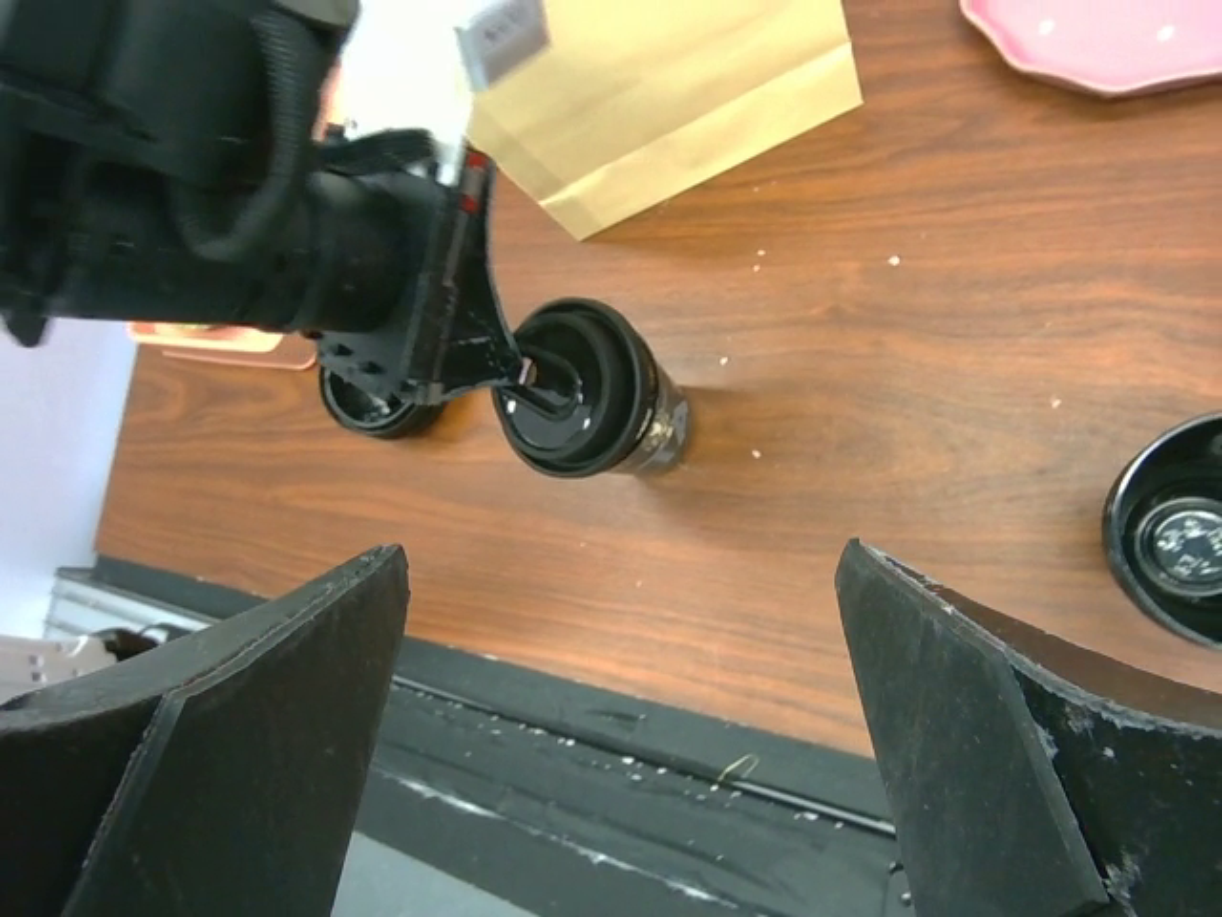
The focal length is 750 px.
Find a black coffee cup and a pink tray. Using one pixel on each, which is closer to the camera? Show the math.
Black coffee cup: pixel (596, 409), depth ≈ 35.8 cm
Pink tray: pixel (1096, 46), depth ≈ 40.4 cm
Compare the depths: 35.8 < 40.4
Answer: black coffee cup
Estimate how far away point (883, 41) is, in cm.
46.7
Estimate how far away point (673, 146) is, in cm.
46.8
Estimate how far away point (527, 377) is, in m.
0.363
